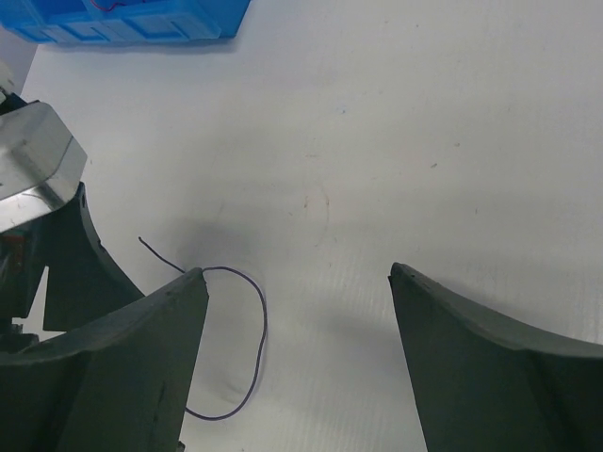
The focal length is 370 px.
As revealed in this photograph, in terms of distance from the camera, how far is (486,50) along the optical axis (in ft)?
0.70

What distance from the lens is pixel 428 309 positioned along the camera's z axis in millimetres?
109

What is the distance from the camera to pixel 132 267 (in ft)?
1.09

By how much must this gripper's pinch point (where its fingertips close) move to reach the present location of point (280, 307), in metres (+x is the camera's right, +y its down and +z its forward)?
(-0.013, 0.033, 0.093)

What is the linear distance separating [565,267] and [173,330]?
17.1 cm

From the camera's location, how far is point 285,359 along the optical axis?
23.1cm

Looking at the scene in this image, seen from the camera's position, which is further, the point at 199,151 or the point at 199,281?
the point at 199,151

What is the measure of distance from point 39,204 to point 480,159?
0.20 m

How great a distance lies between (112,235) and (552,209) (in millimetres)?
360

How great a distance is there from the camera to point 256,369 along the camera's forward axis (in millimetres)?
239

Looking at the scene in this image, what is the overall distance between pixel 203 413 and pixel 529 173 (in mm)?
250

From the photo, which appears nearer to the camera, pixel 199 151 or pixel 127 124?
pixel 199 151

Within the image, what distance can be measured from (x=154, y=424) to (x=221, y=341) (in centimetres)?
16.7

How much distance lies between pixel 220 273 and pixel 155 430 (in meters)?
0.18

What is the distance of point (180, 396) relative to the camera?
0.380 feet

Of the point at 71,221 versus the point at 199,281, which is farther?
the point at 71,221

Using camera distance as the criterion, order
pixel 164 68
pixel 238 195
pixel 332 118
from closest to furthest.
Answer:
pixel 332 118 → pixel 238 195 → pixel 164 68

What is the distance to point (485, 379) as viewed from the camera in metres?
0.07

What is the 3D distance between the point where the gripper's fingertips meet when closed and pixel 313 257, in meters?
0.09

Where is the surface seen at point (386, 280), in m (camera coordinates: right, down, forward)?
(0.048, 0.028, 0.210)

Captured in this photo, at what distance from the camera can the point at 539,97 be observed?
7.57 inches

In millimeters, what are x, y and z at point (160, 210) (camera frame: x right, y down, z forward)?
(-128, -19, 331)

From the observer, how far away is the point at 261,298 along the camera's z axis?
9.87 inches

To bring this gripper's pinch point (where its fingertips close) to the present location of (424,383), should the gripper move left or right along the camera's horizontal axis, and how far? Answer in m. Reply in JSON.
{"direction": "right", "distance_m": 0.039}

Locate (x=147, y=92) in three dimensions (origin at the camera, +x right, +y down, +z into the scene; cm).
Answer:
(-16.7, -14.9, 39.3)

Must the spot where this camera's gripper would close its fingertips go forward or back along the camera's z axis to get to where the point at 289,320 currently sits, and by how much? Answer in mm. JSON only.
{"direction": "forward", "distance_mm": 86}

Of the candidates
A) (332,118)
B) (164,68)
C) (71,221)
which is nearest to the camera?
(71,221)
